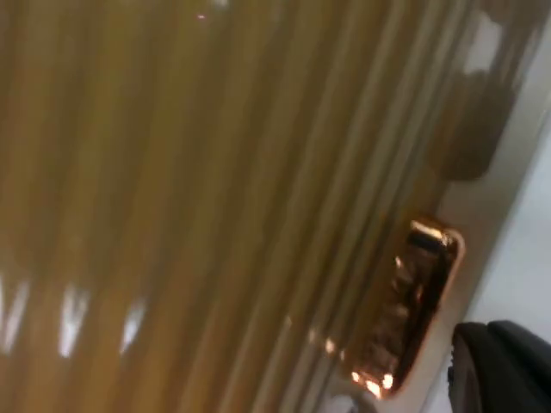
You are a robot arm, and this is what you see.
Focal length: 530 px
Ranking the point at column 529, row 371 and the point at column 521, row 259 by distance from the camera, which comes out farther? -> point at column 521, row 259
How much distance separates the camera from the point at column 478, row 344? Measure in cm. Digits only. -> 10.5
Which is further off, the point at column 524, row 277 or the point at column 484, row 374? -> point at column 524, row 277
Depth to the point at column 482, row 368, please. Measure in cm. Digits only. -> 9.6
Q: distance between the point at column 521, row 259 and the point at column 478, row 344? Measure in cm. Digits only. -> 15.9
